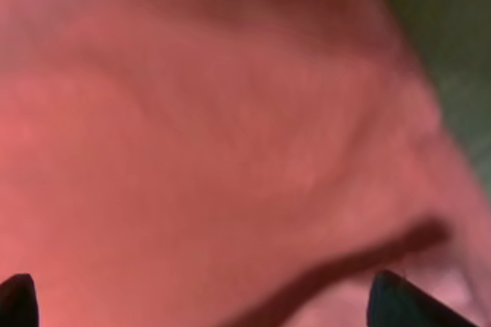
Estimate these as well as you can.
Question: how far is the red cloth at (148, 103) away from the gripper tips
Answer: 0.120 metres

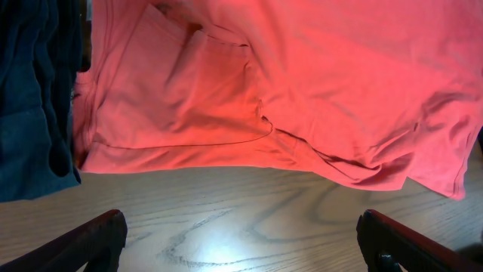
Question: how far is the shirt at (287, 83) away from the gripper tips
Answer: 0.296 metres

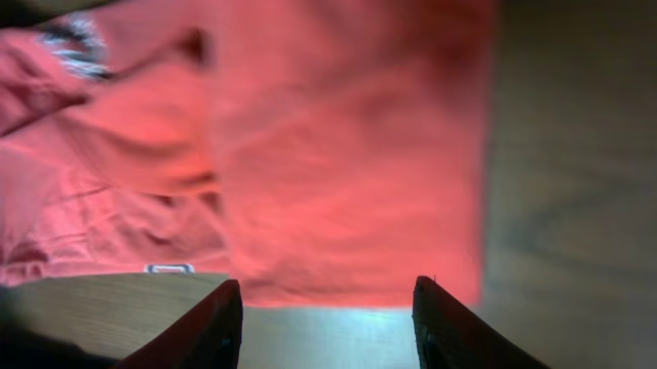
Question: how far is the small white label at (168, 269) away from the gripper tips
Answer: 0.199 metres

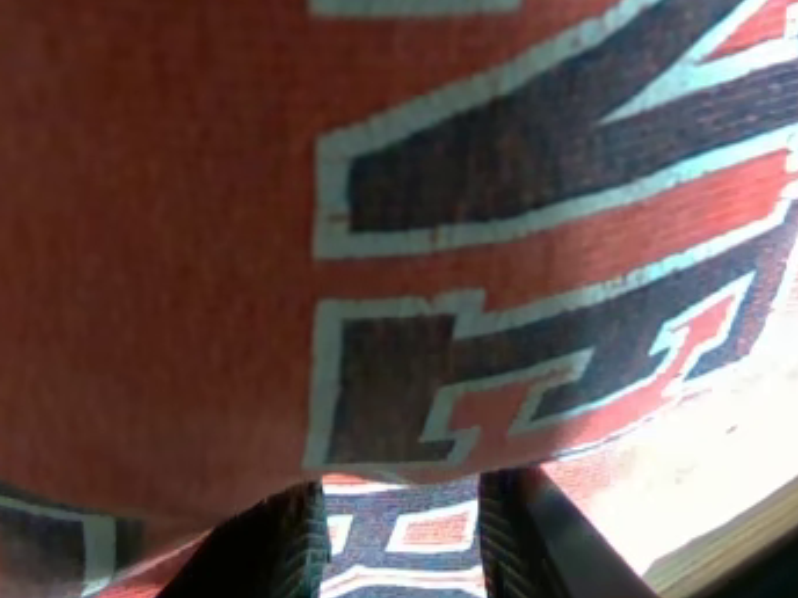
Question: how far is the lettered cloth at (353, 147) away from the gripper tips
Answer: 0.055 metres

